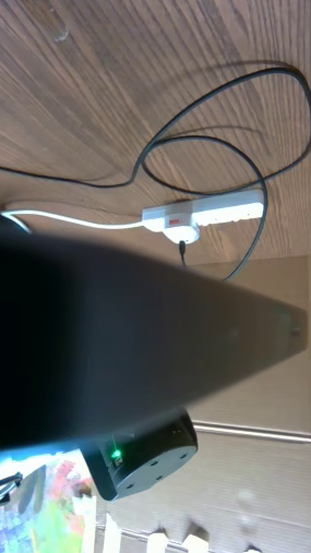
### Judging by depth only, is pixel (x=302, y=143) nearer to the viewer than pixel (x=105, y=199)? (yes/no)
yes

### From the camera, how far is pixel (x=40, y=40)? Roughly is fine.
300 mm

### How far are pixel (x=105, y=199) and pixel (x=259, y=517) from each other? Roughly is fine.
794 mm

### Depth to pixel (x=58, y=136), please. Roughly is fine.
426 mm

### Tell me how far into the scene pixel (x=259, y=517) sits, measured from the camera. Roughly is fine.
795 mm

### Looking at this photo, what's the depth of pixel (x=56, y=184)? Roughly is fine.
545 mm

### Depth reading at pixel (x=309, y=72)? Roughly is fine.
332 mm

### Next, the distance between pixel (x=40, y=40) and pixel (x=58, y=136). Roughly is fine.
131 mm

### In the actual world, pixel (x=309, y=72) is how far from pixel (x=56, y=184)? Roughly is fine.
362 mm

